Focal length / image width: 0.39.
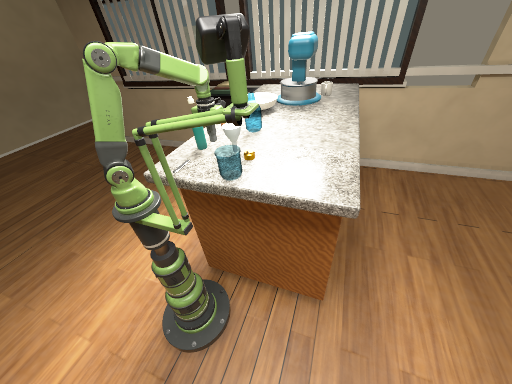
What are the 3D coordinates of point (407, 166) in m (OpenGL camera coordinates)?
(1.688, 0.284, -2.396)

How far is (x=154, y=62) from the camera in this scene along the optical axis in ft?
2.022

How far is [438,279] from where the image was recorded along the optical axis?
1.428 metres

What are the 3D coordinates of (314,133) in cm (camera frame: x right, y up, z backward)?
(33.1, 33.1, -121.7)

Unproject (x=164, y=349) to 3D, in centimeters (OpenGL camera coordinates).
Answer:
(-52.9, -91.0, -124.2)

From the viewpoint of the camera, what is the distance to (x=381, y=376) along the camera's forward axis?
107.2 cm

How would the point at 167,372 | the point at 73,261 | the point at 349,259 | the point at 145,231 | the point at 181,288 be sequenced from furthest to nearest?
the point at 73,261 → the point at 349,259 → the point at 167,372 → the point at 181,288 → the point at 145,231

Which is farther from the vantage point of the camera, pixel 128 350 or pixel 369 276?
pixel 369 276

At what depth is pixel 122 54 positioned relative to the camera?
1.869ft

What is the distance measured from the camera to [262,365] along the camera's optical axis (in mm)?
1146

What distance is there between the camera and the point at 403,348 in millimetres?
1153

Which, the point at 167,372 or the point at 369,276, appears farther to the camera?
the point at 369,276

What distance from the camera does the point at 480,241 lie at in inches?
64.08

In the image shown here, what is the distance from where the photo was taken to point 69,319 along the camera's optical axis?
4.667ft

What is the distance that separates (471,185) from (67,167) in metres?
5.050

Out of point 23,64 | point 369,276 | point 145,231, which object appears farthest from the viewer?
point 23,64

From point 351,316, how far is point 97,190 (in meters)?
2.944

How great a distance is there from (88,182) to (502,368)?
393.5cm

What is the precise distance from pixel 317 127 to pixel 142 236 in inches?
42.42

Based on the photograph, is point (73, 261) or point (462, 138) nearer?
point (73, 261)

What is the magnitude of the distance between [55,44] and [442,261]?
6871mm

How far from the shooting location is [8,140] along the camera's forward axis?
3853mm

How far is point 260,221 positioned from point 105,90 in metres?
0.798
